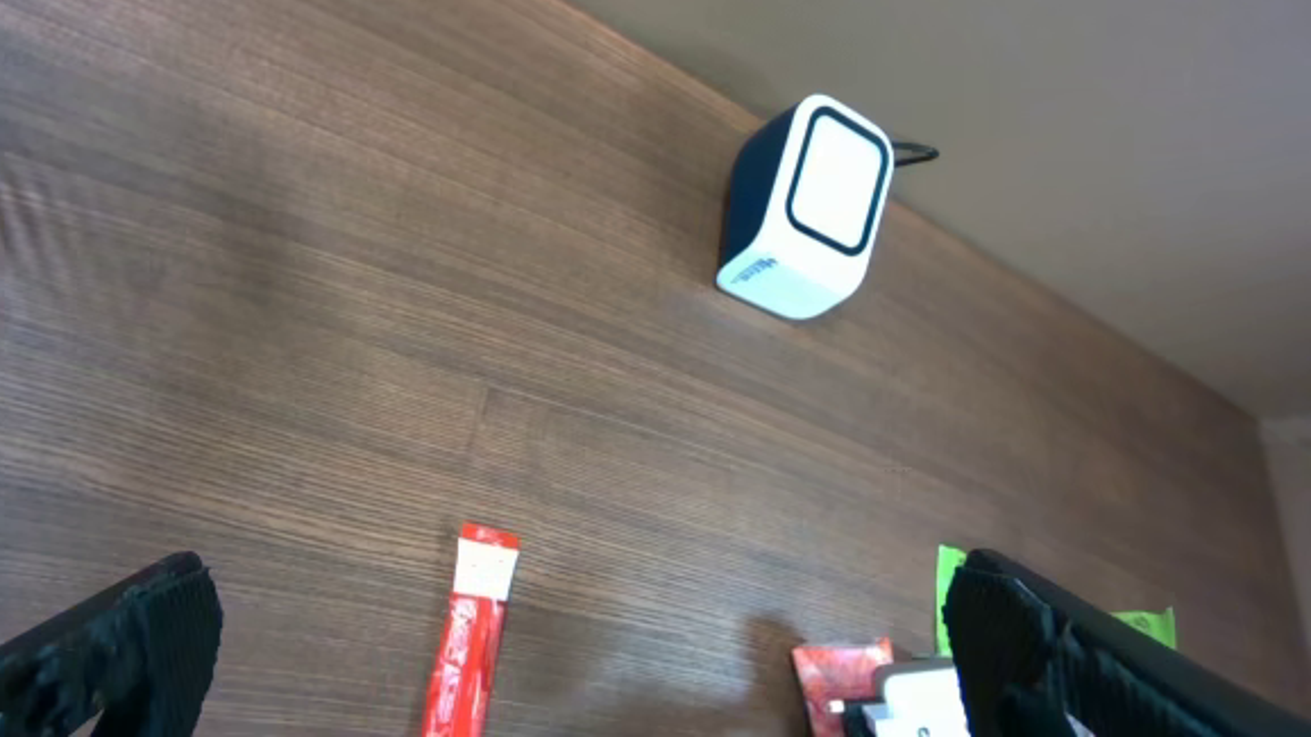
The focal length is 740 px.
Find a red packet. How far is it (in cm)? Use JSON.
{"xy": [461, 681], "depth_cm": 34.3}
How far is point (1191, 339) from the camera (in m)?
0.750
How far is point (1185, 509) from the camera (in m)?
0.729
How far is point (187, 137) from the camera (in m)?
0.354
